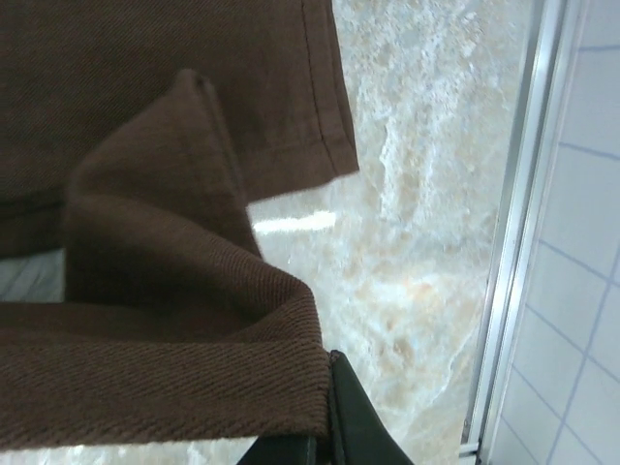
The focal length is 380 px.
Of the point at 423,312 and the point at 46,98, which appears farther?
the point at 423,312

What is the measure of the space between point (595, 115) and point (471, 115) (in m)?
0.10

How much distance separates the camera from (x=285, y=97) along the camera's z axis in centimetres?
20.3

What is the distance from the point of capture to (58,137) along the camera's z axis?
19.4 centimetres

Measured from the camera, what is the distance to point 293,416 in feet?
0.21

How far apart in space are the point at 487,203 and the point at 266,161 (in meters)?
0.14

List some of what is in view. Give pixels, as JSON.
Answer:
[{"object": "metal rail", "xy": [513, 242]}, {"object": "pants", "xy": [174, 387]}]

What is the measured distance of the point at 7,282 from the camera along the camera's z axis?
8.59 inches

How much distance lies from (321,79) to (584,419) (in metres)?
0.32

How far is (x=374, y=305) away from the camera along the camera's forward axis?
26.4 cm

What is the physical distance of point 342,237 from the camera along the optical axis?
241 mm

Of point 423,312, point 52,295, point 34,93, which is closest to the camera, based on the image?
point 34,93

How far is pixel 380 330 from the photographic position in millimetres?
273

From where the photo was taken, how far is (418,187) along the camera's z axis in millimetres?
236

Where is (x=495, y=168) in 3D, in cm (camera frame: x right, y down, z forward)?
(11.4, -4.1, 23.9)

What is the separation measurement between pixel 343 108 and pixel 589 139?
0.18 m

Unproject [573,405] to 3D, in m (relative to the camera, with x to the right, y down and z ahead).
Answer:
(0.207, 0.137, 0.300)

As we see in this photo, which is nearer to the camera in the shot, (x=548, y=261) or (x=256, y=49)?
(x=256, y=49)
